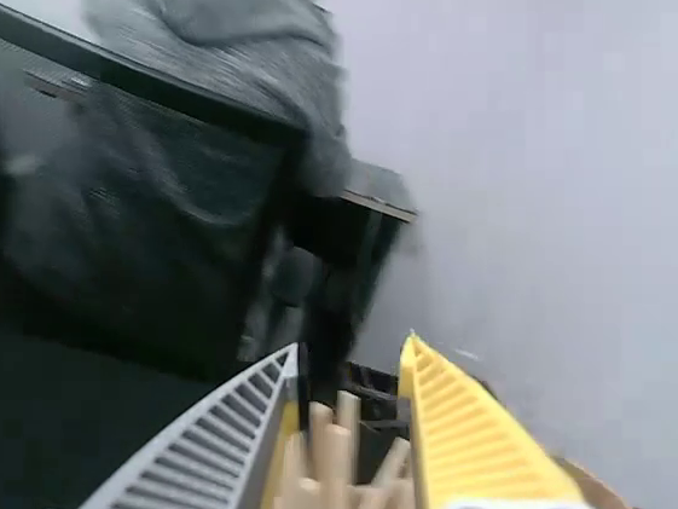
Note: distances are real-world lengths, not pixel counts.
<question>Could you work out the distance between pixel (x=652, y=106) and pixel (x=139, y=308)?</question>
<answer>105.5 centimeters</answer>
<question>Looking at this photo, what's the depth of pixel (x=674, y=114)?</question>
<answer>106.9 centimeters</answer>
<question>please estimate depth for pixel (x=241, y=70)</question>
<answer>69.8 centimeters</answer>
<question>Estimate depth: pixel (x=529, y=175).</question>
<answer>146.2 centimeters</answer>
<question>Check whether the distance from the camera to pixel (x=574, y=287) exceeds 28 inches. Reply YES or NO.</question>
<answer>YES</answer>
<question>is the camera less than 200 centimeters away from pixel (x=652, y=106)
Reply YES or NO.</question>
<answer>YES</answer>
